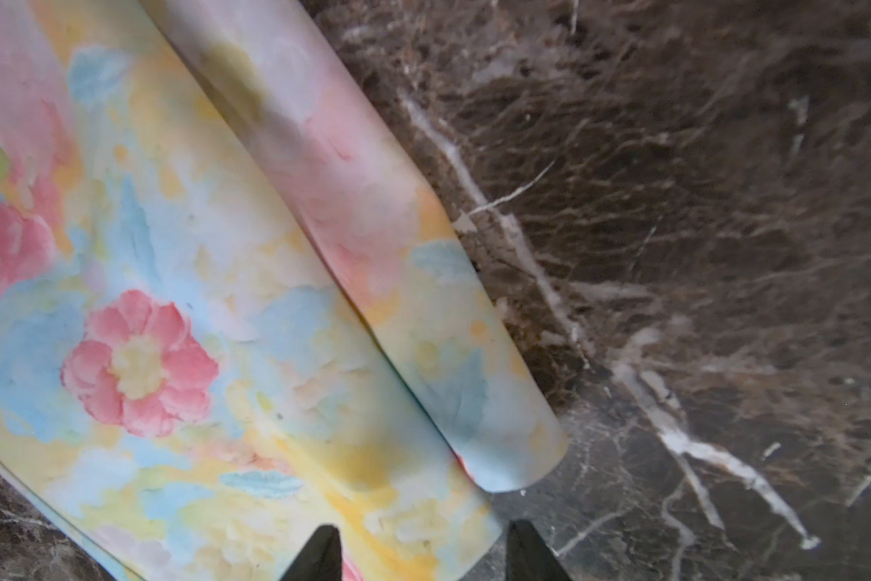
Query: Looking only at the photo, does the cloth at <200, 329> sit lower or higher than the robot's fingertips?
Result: Higher
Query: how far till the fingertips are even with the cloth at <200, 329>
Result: About 3 cm
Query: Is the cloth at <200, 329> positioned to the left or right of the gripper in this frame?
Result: Left
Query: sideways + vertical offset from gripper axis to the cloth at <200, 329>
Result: Left 6 cm, up 4 cm
